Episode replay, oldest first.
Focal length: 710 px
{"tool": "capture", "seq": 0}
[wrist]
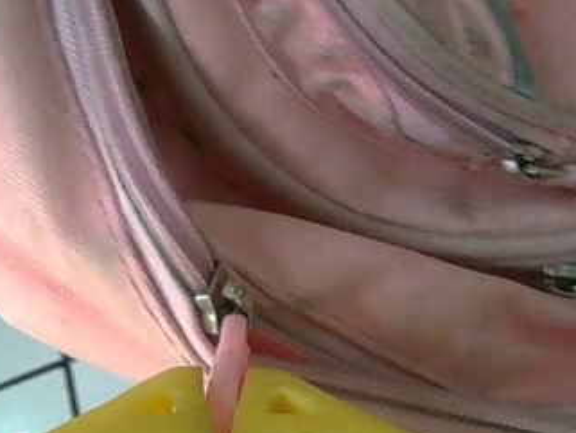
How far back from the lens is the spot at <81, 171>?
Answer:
12 cm
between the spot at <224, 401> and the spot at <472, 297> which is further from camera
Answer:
The spot at <472, 297>
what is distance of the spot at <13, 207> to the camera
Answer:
12 cm
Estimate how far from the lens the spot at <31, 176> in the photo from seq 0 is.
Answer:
12 cm
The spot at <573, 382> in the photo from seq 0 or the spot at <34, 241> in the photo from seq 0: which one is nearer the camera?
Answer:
The spot at <34, 241> in the photo from seq 0
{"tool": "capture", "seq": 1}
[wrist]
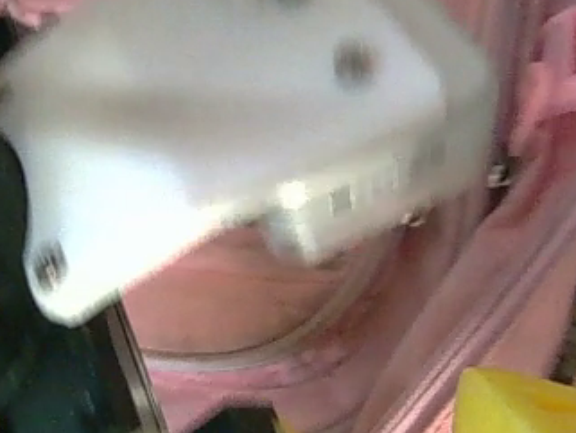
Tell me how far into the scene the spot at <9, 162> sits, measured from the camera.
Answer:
11 cm
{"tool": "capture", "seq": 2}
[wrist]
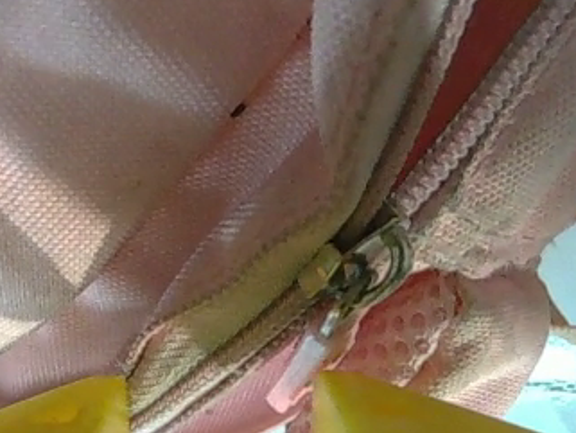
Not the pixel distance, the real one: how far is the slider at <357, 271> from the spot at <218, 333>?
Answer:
2 cm
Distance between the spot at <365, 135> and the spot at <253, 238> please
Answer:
2 cm
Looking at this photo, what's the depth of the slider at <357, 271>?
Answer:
9 cm
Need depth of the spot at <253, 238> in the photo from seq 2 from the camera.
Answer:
9 cm
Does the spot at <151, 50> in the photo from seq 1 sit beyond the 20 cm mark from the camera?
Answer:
Nope
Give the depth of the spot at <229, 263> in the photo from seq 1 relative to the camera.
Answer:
23 cm
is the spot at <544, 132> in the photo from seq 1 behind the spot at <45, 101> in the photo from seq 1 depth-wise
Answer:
Yep
